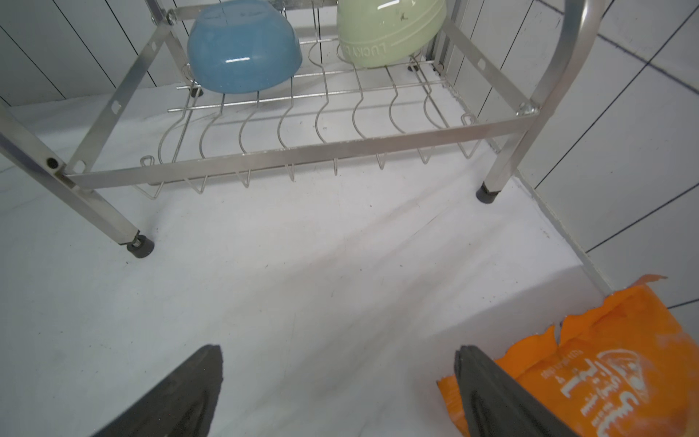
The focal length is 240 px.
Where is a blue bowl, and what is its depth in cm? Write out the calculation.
Location: (244, 49)
Endpoints: (189, 58), (295, 34)
Span in the image = √((295 − 189)² + (58 − 34)²) = 109 px
True span ≈ 10.4 cm
Depth = focal length × true span ÷ span in the image = 240 × 10.4 ÷ 109 = 22.9 cm
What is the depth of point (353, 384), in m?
0.155
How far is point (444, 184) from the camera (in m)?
0.242
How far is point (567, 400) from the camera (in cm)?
12.3
